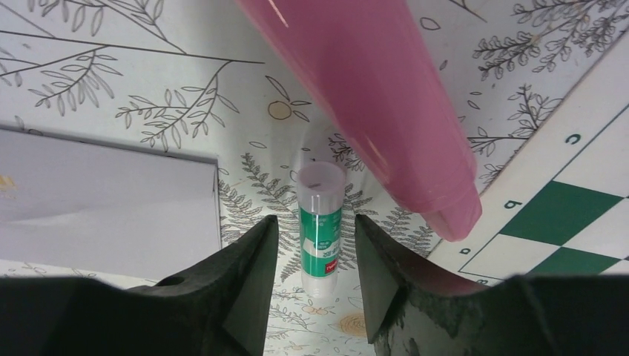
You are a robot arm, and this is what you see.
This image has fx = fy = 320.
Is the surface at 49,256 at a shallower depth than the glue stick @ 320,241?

no

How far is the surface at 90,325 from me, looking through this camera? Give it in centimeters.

It's 3.4 centimeters away.

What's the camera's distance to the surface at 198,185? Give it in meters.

0.147 meters, roughly.

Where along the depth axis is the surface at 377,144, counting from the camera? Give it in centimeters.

Around 9.3 centimeters.

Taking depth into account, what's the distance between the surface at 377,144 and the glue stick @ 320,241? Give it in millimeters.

About 62 millimeters apart.

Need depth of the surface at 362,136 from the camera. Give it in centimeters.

About 9.1 centimeters from the camera.

